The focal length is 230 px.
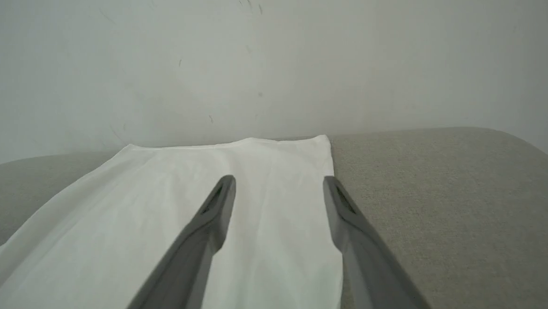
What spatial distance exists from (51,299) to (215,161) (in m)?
0.22

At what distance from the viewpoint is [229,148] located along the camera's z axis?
377mm

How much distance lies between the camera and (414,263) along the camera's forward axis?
0.585 ft

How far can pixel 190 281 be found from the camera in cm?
6.4

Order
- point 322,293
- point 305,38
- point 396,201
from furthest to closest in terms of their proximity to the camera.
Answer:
1. point 305,38
2. point 396,201
3. point 322,293

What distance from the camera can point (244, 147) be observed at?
37.0 cm

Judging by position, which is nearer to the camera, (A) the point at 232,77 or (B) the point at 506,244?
(B) the point at 506,244

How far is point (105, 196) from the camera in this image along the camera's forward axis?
297 millimetres

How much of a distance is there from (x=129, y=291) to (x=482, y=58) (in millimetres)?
614

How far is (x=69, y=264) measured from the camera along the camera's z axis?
21.3 centimetres

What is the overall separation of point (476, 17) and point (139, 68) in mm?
638

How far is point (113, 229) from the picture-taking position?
244 mm

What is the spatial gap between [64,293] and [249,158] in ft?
0.76

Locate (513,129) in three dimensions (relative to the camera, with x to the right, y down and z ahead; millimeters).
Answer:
(524, -54, 470)

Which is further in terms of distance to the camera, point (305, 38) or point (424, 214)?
point (305, 38)

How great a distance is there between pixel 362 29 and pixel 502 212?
340mm

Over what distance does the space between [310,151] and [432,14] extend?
319 millimetres

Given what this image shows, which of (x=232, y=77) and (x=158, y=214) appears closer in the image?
(x=158, y=214)

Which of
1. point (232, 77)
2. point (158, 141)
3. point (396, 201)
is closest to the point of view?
point (396, 201)

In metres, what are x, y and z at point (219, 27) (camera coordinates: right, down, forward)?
(-0.101, -0.232, 0.419)

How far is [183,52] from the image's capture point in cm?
45.3

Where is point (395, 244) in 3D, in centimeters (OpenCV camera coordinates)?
(10.4, 7.7, 19.4)

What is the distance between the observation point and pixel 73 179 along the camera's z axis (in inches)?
13.97
